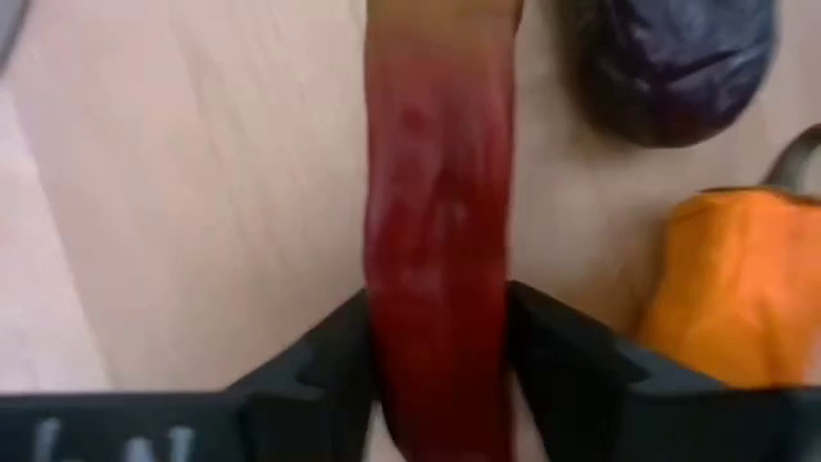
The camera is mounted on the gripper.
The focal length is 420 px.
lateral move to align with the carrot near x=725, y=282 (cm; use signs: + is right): 5.0
